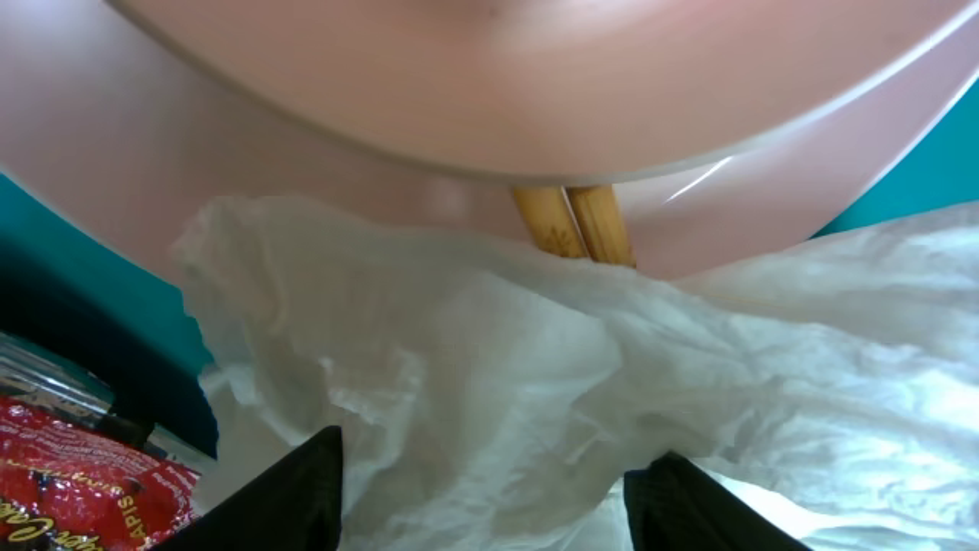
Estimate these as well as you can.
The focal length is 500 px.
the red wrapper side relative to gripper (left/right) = Left.
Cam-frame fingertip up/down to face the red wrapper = Down.
